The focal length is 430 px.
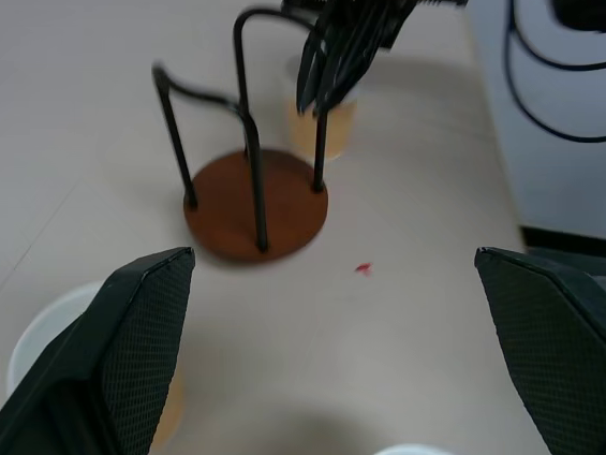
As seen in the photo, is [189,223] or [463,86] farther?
[463,86]

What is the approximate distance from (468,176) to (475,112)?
0.333ft

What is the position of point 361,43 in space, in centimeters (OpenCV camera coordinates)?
(3.5, -10.9, 25.2)

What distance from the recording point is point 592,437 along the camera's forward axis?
0.213ft

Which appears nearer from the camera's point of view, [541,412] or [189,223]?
[541,412]

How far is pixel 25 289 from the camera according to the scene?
0.311 m

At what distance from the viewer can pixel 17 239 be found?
0.339 meters

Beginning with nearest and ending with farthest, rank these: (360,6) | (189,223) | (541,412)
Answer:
(541,412)
(360,6)
(189,223)

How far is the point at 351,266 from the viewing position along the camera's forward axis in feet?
1.088

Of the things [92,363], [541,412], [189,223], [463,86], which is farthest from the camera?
[463,86]

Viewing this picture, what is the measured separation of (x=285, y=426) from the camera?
10.10 inches

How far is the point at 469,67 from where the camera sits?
50.4 centimetres

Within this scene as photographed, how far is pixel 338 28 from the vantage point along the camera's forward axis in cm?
25.0

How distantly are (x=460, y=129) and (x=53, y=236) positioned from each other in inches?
15.81

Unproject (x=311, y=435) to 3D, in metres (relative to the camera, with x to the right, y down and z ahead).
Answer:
(0.005, 0.126, 0.254)

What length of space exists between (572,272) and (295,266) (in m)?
0.258

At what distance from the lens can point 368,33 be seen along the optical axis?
251 mm

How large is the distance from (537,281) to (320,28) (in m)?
0.219

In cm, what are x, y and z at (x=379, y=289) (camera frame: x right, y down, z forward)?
(5.7, 4.7, 32.1)

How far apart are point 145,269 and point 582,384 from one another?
0.075 meters

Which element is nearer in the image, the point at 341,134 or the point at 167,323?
the point at 167,323

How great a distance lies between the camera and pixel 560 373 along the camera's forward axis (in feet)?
0.236
